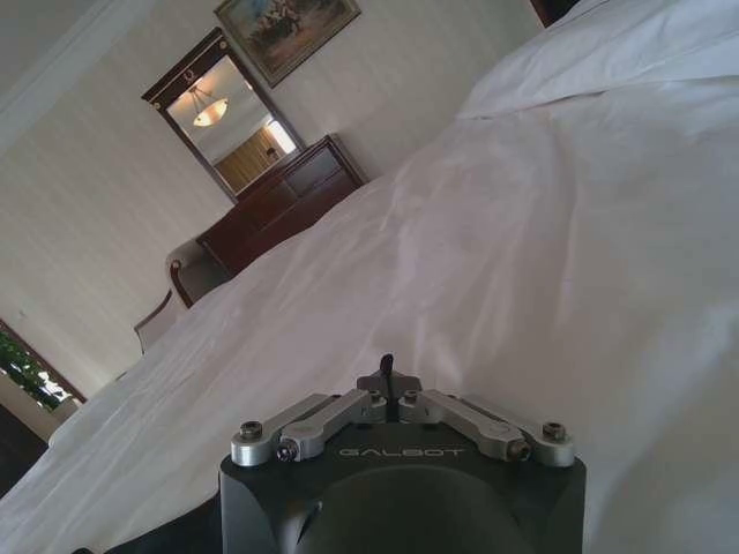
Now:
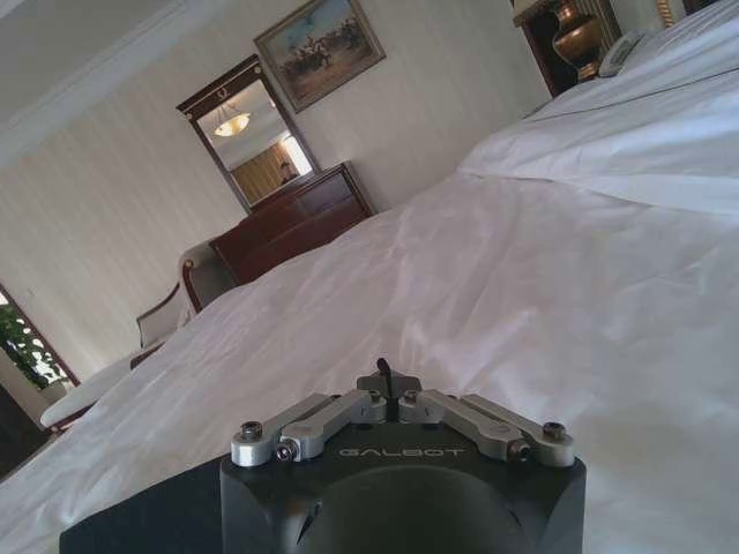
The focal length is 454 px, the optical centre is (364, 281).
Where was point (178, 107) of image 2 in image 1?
[143, 97]
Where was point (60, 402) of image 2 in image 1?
[69, 420]
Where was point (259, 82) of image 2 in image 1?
[226, 58]
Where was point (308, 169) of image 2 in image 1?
[293, 147]
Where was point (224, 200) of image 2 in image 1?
[209, 193]
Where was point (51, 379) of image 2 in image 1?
[61, 397]
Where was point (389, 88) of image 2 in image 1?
[369, 47]
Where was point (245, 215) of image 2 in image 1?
[231, 205]
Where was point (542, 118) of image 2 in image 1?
[564, 22]
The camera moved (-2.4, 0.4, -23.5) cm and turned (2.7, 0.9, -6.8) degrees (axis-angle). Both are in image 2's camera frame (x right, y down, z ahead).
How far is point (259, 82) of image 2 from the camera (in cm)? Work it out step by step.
In image 1: (226, 58)
Lens distortion: small
Corrected for the turn = (226, 58) rotated by (-2.7, -0.9, 6.8) degrees = (247, 68)
Shift in y = 68 − 82 = -14 px
Pixels from centre = 68 − 281 = -213 px
Depth = (focal length × move down − pixels from centre × move ahead) / shift = (454 × 0.4 − (-213) × (-23.5)) / (-14) = (181.6 − 5005.5) / (-14) = -4823.9 / (-14) = 344.6 cm
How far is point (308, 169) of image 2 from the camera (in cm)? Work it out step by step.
In image 1: (293, 147)
Lens distortion: small
Corrected for the turn = (293, 147) rotated by (-2.7, -0.9, 6.8) degrees = (302, 162)
Shift in y = 162 − 169 = -7 px, too small to triangulate
Estimated depth ≈ 359.7 cm
